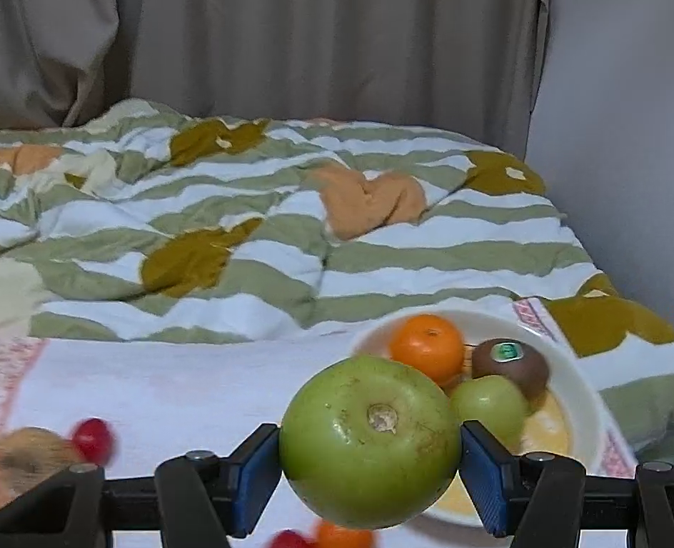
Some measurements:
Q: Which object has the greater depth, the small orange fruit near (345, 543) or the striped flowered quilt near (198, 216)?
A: striped flowered quilt
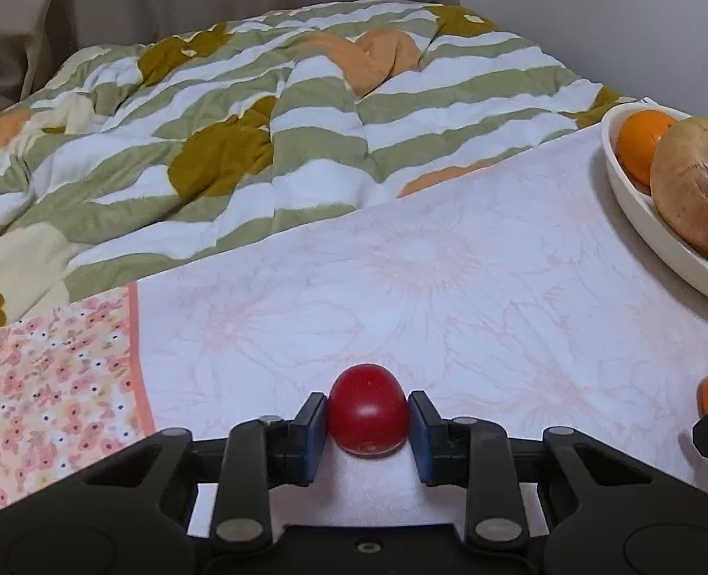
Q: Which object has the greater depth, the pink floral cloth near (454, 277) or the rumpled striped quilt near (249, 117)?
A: rumpled striped quilt
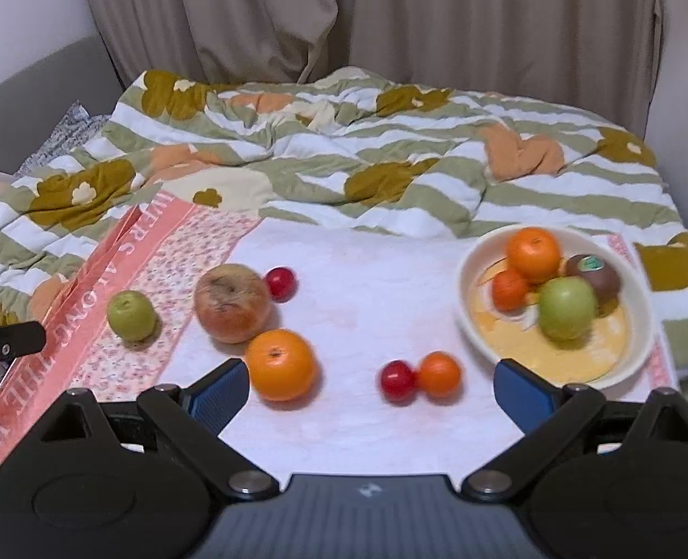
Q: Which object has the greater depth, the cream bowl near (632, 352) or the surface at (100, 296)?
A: surface at (100, 296)
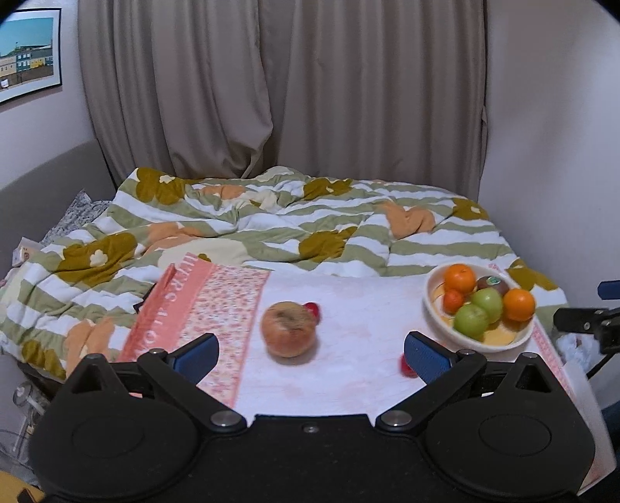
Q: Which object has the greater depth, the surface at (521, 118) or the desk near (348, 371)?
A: surface at (521, 118)
